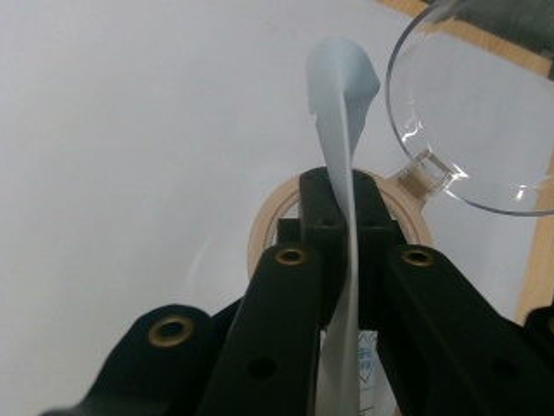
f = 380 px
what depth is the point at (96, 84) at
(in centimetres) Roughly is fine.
In camera coordinates, the point at (96, 84) has a depth of 28 centimetres.

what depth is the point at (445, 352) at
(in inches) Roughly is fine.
The depth of the point at (445, 352) is 2 inches.

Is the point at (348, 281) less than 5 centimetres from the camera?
Nope

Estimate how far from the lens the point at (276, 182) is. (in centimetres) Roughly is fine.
The z-distance from the camera to the point at (276, 182) is 26 centimetres.

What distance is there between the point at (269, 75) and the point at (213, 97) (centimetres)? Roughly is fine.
The distance from the point at (269, 75) to the point at (213, 97) is 5 centimetres.

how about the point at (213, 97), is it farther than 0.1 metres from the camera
Yep

